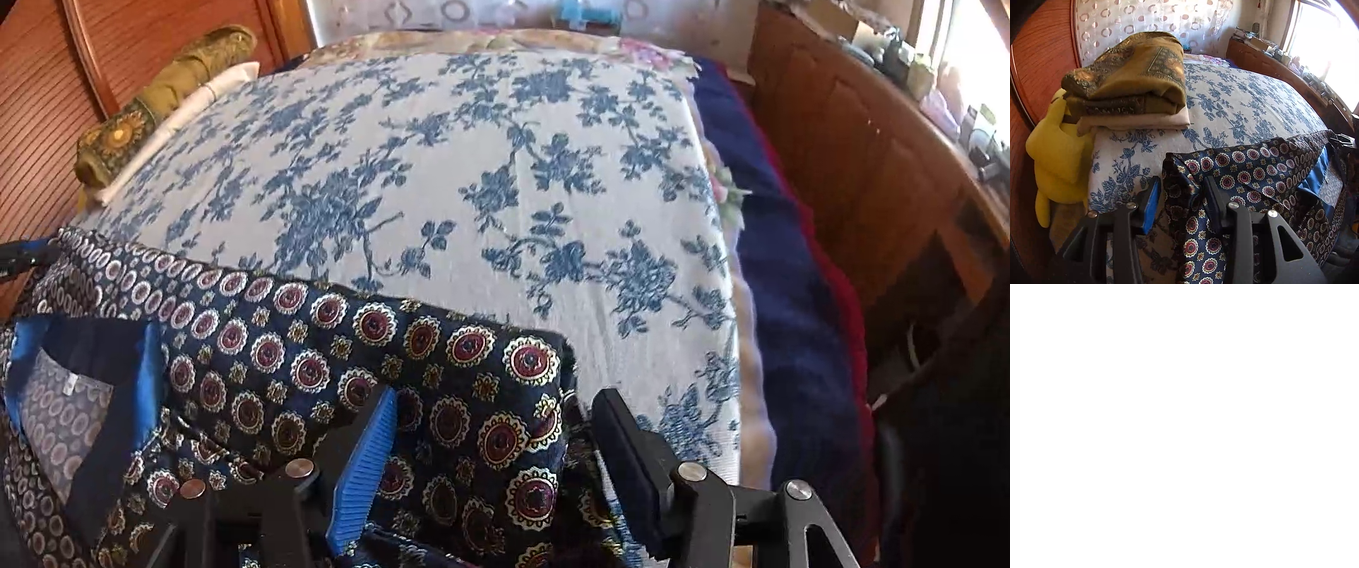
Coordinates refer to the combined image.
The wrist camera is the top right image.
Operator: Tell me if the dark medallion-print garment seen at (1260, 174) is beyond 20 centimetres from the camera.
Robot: No.
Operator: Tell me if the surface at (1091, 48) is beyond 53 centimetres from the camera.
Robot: Yes.
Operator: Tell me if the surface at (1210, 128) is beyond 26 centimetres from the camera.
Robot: No.
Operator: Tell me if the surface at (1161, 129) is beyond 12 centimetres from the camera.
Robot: Yes.
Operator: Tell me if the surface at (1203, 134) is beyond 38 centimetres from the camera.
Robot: No.
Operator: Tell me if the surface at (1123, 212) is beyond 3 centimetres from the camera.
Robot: Yes.
